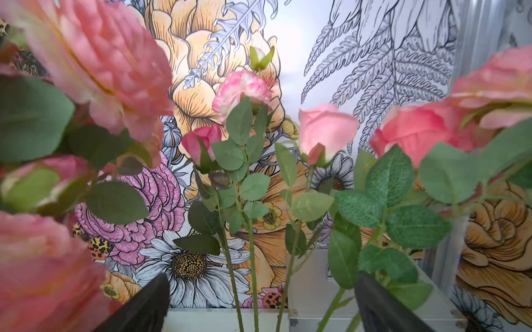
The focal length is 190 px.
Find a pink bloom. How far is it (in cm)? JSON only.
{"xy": [104, 60], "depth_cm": 8.3}
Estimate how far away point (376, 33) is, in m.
0.31
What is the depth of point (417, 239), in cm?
13.8
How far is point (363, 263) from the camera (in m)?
0.16
